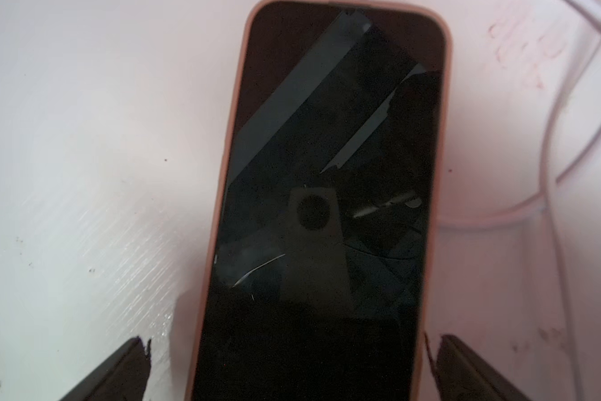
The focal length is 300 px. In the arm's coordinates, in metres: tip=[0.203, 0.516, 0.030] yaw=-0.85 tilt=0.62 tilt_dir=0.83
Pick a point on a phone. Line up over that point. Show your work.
Phone: at (302, 380)
Where the gripper would land: (289, 351)
Error right in the image ≈ 0.005 m
Error up in the image ≈ -0.008 m
Image right, in the arm's axes = (cos(yaw), sin(yaw)) = (cos(-0.85), sin(-0.85)) = (0.660, -0.751)
Image up, in the arm's axes = (-sin(yaw), cos(yaw)) = (0.751, 0.660)
Move = error right × image right + error up × image up = 0.005 × (0.660, -0.751) + (-0.008) × (0.751, 0.660) = (-0.003, -0.009) m
Target = tip + move = (0.203, 0.516) + (-0.003, -0.009) = (0.200, 0.507) m
Distance to move = √((-0.003)² + (-0.009)²) = 0.009 m
Lined up before the move (within 0.02 m)? 0.009 < 0.02, so yes
